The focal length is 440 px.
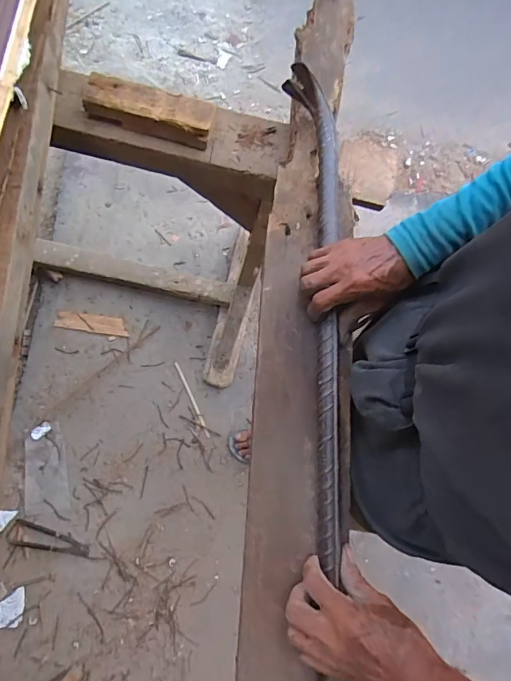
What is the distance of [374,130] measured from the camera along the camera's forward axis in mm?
1742

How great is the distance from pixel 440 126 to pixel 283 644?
187.3 cm

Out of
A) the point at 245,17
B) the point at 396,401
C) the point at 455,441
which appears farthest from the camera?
the point at 245,17

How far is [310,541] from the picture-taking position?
49.6 cm

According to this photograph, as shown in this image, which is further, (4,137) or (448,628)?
(448,628)

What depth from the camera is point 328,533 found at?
0.48m

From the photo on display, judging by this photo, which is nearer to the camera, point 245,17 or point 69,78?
point 69,78

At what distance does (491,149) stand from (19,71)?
1784mm

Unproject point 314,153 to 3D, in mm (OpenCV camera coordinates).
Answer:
(78, -261, 623)

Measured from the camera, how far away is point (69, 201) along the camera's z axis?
141.8cm

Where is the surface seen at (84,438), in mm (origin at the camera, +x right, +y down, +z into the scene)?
(-513, 292, 1263)

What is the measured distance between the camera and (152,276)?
52.70 inches

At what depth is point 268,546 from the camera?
0.49 metres

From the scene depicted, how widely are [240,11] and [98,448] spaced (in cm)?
182.1

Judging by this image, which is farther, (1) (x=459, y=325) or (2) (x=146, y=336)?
(2) (x=146, y=336)

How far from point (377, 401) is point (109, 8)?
80.69 inches

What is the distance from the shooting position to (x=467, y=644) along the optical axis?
48.40 inches

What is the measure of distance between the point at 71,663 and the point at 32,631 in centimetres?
13.4

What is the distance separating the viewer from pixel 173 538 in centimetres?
123.0

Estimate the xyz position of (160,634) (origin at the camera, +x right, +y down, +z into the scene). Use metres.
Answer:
(-0.265, 0.795, 1.168)

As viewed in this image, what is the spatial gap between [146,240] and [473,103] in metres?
1.43

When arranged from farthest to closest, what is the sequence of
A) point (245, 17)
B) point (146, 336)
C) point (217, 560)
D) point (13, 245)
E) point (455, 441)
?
point (245, 17)
point (146, 336)
point (217, 560)
point (13, 245)
point (455, 441)

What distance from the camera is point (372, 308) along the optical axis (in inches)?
20.62
